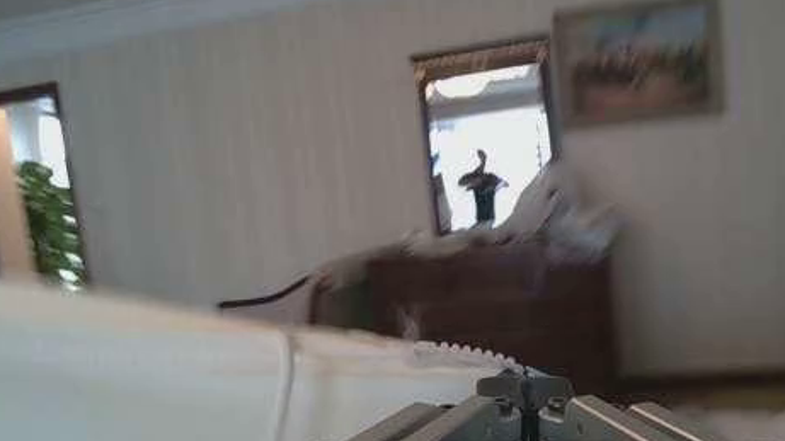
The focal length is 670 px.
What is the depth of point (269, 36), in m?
3.764
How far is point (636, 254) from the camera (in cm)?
345.5
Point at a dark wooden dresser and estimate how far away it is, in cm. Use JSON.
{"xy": [532, 307], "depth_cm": 310.1}
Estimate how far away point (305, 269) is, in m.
3.874
